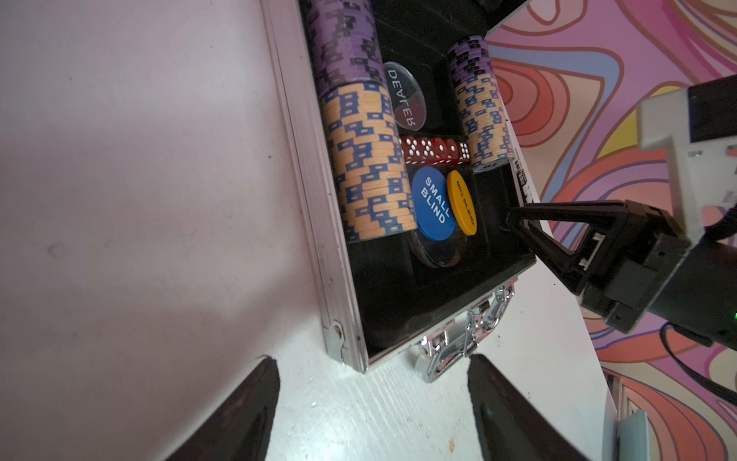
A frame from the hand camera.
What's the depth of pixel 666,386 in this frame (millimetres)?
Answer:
420 mm.
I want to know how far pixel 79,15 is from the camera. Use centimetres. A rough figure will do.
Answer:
9 cm.
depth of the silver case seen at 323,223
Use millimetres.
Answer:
117 mm.
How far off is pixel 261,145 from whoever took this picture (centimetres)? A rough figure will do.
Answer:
13 cm.
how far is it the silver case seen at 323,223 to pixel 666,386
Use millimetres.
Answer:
641 mm.
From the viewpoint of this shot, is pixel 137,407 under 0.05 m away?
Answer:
No.
